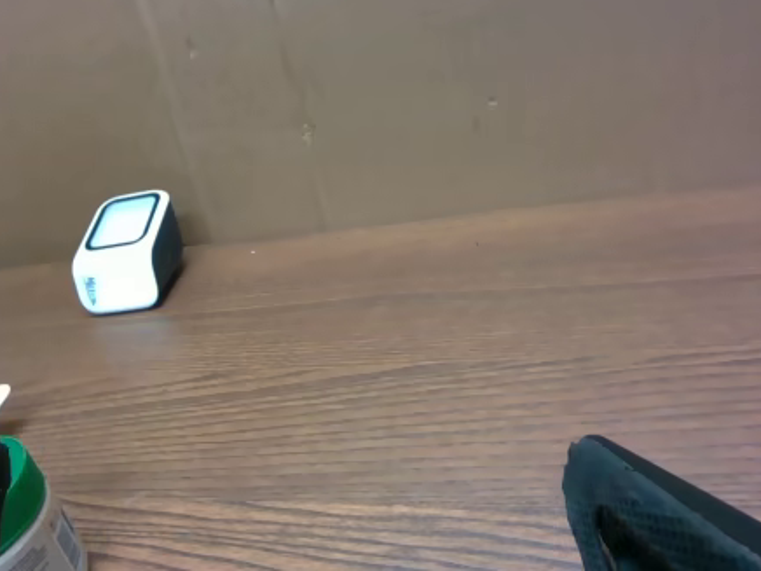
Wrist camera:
To close the horizontal gap between the barcode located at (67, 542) and the gripper by moving only the barcode, should it be shifted right or left?
Right
Were the green lid moved across to the gripper's other side, would it appear right of the gripper in the image?
Yes
